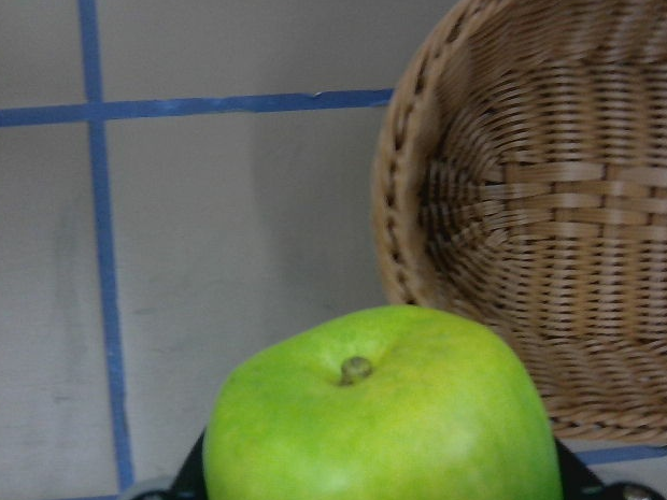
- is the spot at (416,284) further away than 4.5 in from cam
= Yes.
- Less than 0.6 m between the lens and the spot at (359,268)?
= Yes.
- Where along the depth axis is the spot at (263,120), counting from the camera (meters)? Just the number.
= 0.293
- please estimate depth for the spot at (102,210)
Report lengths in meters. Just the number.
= 0.292
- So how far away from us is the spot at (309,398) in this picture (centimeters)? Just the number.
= 12.5
